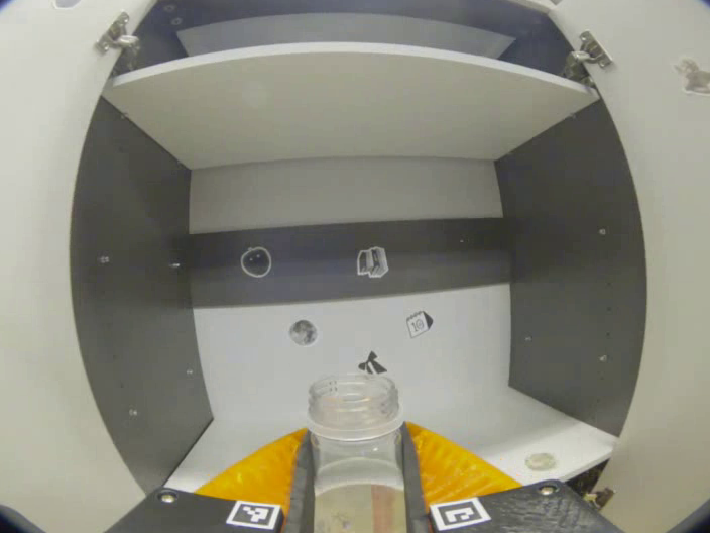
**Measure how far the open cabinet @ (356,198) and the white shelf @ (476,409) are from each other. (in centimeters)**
41.4 centimeters.

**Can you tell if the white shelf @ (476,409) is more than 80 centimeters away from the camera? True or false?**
False.

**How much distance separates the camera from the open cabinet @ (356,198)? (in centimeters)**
46.6 centimeters.

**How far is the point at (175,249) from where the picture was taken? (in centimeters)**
38.3 centimeters.

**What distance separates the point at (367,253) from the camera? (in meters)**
0.466 meters.

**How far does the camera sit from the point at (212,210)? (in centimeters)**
43.7 centimeters.

